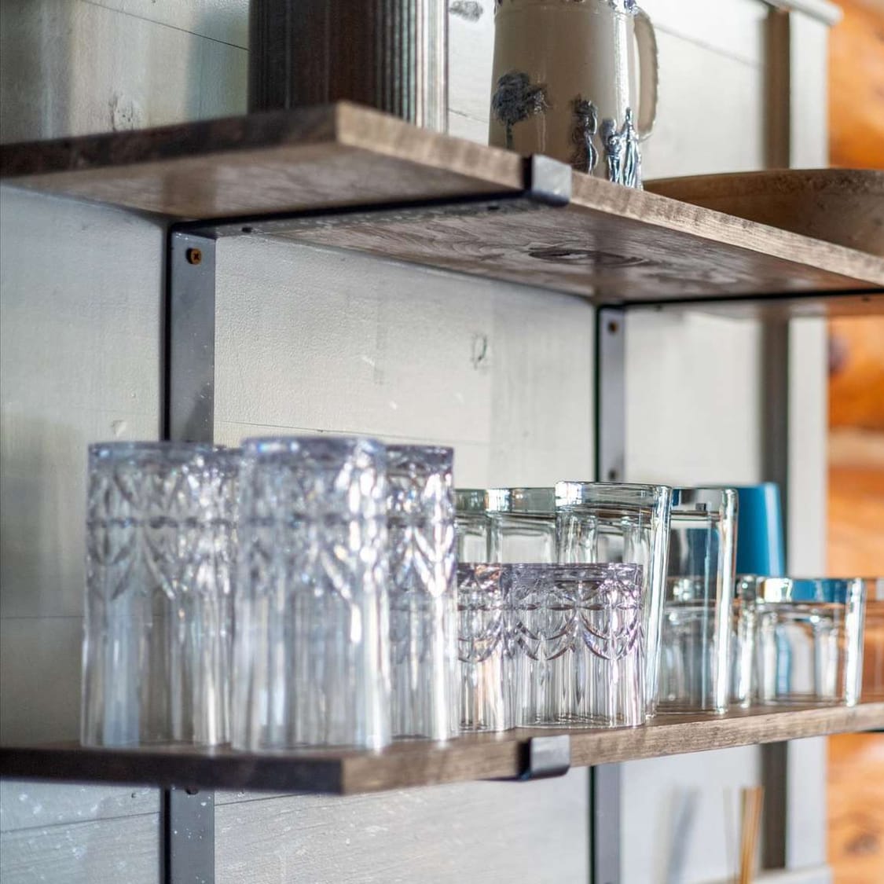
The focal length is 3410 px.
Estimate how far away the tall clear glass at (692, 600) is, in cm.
217.1
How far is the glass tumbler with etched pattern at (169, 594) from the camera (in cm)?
187.9
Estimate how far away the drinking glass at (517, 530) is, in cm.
209.1
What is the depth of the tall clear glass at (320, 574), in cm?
186.1
